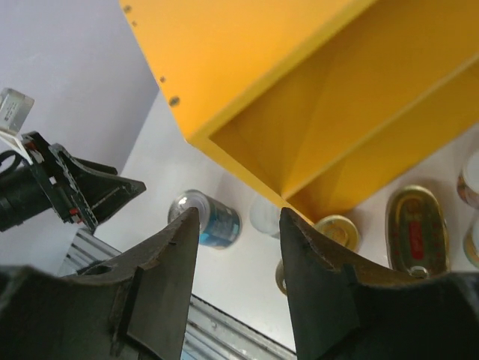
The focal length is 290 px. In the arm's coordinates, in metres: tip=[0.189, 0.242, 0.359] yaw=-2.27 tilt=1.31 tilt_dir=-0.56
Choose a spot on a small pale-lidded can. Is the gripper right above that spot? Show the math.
Small pale-lidded can: at (468, 181)
Where the gripper would land: (347, 267)
Gap right in the picture ≈ 0.161 m
Gap up in the picture ≈ 0.086 m
Picture right, in the arm's axes = (cos(yaw), sin(yaw)) = (cos(-2.27), sin(-2.27)) = (-0.644, -0.765)
Picture up, in the arm's axes = (-sin(yaw), cos(yaw)) = (0.765, -0.644)
Move = gap right × picture right + gap up × picture up = 0.161 × (-0.644, -0.765) + 0.086 × (0.765, -0.644) = (-0.038, -0.179) m
Target = tip + move = (0.189, 0.242) + (-0.038, -0.179) = (0.151, 0.063) m
Length of the move = √((-0.038)² + (-0.179)²) = 0.183 m
Lined up (within 0.02 m)? 0.183 ≥ 0.02, so no
